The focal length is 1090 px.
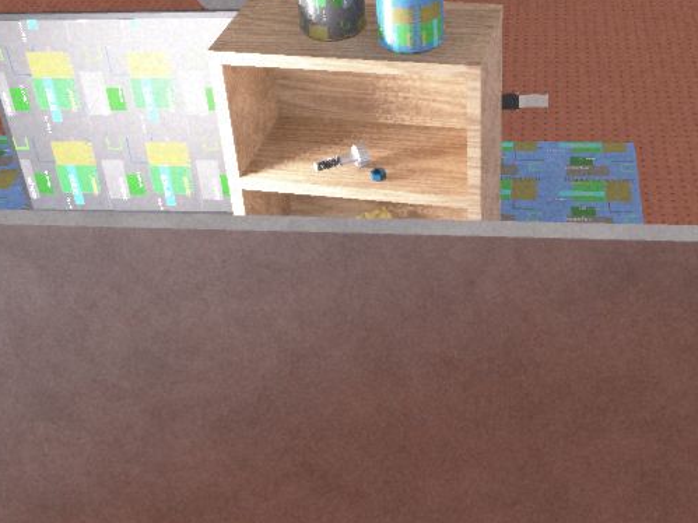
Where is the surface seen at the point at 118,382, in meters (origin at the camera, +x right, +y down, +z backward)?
(-0.201, 0.105, -0.949)

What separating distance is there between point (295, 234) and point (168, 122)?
72.8 centimetres

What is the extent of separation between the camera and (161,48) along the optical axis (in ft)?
4.70

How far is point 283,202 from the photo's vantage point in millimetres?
1451

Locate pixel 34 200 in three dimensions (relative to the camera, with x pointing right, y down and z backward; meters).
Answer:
(-0.465, -0.090, -1.613)

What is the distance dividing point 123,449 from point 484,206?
1.635 feet

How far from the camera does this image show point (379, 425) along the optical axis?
93.4 centimetres

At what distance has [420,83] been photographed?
131.8 cm

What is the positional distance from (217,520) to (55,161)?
71.5cm

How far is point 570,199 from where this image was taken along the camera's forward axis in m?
1.80

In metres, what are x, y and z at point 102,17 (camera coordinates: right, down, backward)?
(-0.320, -0.317, -1.417)

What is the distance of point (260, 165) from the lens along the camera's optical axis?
1.30 m

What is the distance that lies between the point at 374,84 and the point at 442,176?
0.16 m

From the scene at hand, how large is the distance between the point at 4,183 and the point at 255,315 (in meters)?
1.24

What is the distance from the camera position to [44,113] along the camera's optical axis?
4.981ft

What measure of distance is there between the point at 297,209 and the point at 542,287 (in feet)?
2.31

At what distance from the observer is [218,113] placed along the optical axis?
48.68 inches

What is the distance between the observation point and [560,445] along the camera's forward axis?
36.09 inches
